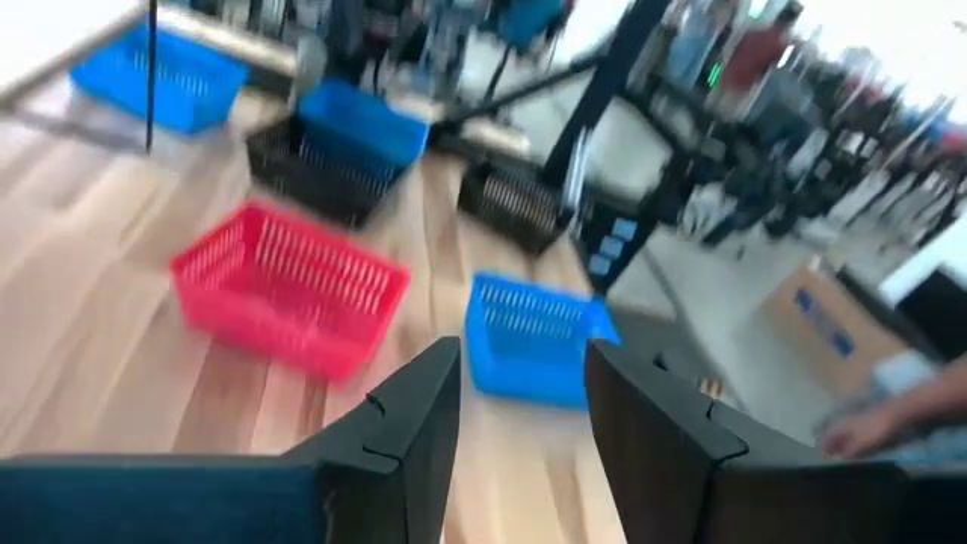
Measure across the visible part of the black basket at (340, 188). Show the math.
Physical span ≈ 14.8 cm
Edges: (251, 135), (382, 202)
Span in the image = √((382 - 251)² + (202 - 135)²) = 147 px
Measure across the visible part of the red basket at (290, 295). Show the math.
Physical span ≈ 11.7 cm
Edges: (255, 350), (311, 224)
Span in the image = √((311 - 255)² + (350 - 224)²) = 138 px
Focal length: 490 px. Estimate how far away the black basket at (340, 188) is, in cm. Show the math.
Depth = focal length · physical span / span in the image = 490 · 14.8 / 147 = 49.3 cm
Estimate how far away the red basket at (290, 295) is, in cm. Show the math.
Depth = focal length · physical span / span in the image = 490 · 11.7 / 138 = 41.5 cm
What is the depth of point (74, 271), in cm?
36.3
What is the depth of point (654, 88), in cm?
94.0
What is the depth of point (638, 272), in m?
2.757
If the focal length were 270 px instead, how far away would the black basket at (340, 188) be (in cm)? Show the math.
Depth = focal length · physical span / span in the image = 270 · 14.8 / 147 = 27.2 cm
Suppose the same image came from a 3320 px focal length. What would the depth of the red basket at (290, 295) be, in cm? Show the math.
Depth = focal length · physical span / span in the image = 3320 · 11.7 / 138 = 281.5 cm
